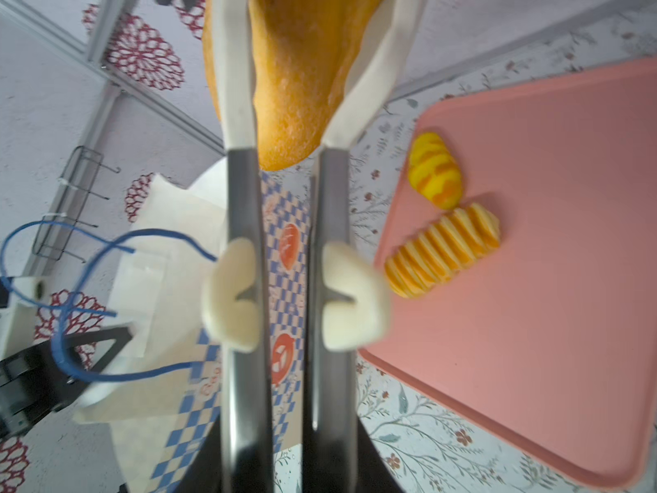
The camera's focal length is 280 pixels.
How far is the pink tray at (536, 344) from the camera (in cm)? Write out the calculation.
Physical size ≈ 38.1 cm
Edges: (498, 435), (572, 75)
Size in the image = √((572 - 498)² + (435 - 75)²) = 368 px
Depth = focal length × physical size / size in the image = 280 × 38.1 / 368 = 29.0 cm
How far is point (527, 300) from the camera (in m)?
0.288
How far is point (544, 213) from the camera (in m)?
0.300
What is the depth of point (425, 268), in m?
0.333
